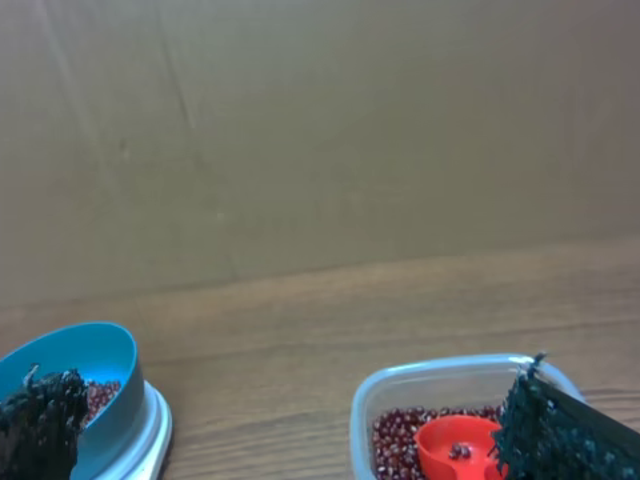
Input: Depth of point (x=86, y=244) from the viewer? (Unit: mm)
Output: 636 millimetres
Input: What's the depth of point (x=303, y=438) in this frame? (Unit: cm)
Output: 39.6 centimetres
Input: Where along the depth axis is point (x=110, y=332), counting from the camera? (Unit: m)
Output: 0.421 metres
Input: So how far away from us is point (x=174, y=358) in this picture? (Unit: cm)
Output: 52.3 centimetres
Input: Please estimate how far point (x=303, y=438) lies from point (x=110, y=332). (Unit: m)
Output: 0.215 metres
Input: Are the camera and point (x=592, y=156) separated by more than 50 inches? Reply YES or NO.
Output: NO
